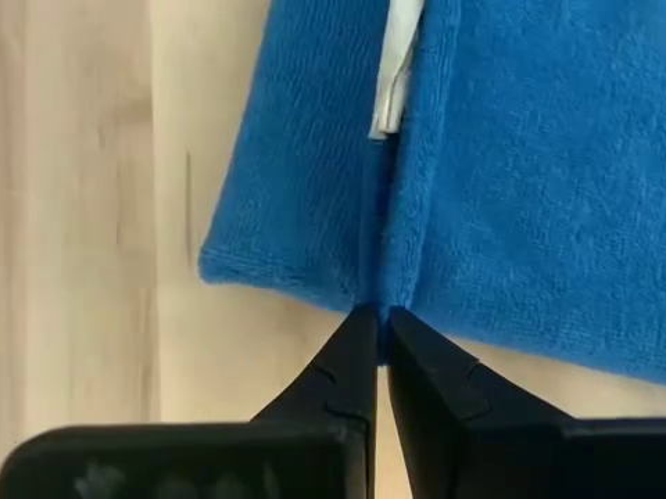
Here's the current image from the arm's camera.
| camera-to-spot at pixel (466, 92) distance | 13.7 centimeters |
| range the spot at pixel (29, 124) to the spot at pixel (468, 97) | 14.5 centimeters |
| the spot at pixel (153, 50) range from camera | 15.3 centimeters |
